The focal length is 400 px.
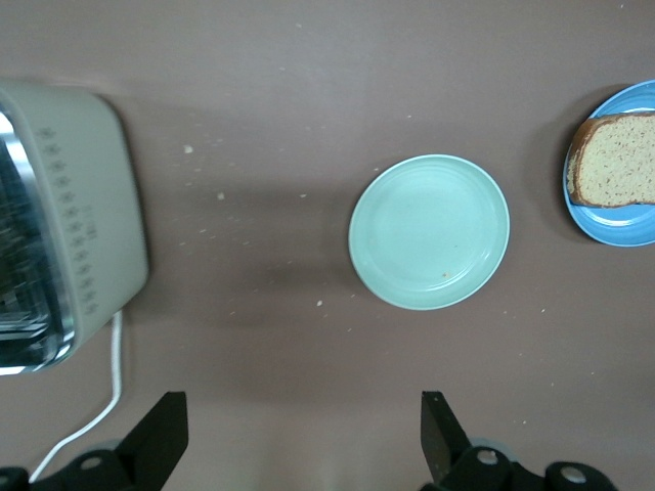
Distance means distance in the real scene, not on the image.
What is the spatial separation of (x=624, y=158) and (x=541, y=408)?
0.379 meters

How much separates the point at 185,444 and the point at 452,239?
0.421m

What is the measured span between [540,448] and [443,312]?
303 mm

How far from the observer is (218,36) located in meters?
0.430

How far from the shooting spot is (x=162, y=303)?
52.3 centimetres

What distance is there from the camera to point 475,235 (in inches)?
19.71

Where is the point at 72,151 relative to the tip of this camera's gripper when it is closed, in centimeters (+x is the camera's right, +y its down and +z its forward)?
(-21.9, -14.9, 18.4)

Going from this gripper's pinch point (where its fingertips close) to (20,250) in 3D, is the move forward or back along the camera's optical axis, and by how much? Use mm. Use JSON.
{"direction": "forward", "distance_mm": 145}

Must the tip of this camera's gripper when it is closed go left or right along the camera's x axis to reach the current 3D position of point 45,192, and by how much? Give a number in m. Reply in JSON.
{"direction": "left", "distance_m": 0.215}

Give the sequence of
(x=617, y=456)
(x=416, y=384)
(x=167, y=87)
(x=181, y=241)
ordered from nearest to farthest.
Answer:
(x=167, y=87) → (x=181, y=241) → (x=416, y=384) → (x=617, y=456)

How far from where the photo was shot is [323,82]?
1.472ft

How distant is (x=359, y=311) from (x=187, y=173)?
0.923 feet

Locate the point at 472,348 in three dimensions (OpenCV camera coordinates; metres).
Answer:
(0.202, 0.141, 0.564)

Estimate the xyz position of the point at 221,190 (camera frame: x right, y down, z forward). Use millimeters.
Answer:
(-133, -72, 481)

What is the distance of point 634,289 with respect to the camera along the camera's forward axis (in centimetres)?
54.5

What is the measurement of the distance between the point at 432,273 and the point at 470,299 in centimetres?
7.2

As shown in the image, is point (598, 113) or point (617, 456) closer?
point (598, 113)

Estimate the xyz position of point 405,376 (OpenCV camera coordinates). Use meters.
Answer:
(0.108, 0.185, 0.574)

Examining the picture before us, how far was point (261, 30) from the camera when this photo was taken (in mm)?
430

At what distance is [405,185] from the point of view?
47.9 cm

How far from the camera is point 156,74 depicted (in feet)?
1.438

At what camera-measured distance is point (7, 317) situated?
33.0cm

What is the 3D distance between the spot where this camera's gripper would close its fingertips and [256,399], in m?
0.450

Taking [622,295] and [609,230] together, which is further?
[622,295]

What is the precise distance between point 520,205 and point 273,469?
531mm

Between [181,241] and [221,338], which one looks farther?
[221,338]

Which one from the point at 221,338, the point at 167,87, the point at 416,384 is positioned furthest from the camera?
the point at 416,384
